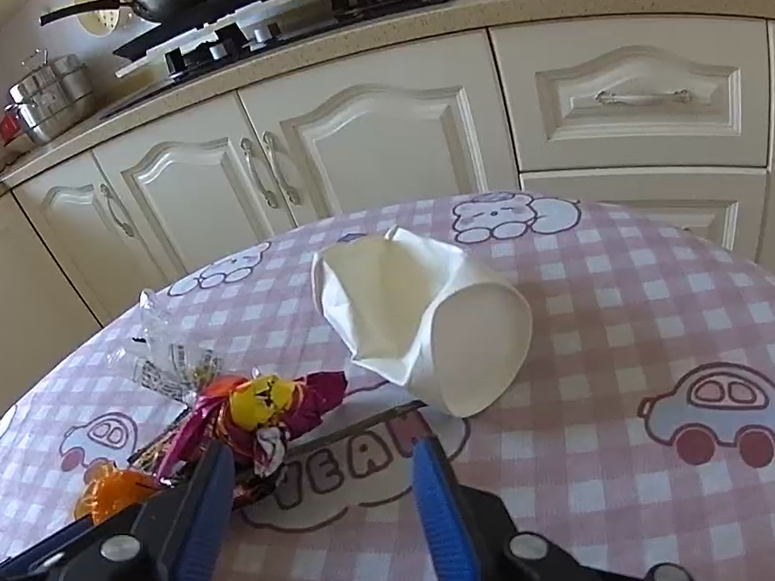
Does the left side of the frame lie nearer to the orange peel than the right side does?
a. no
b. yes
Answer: b
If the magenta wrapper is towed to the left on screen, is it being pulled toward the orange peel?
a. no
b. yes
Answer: b
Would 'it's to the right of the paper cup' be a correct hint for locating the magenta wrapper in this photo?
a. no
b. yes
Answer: a
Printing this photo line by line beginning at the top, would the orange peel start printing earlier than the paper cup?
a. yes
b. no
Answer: b
